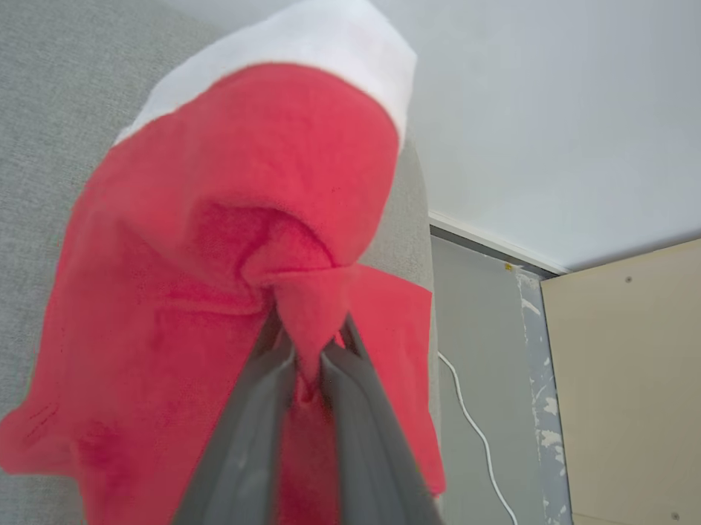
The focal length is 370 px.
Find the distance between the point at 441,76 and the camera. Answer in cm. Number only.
52.0

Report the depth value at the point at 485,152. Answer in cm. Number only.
64.4

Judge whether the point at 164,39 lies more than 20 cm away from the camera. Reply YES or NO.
YES

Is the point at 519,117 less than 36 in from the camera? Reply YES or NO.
YES

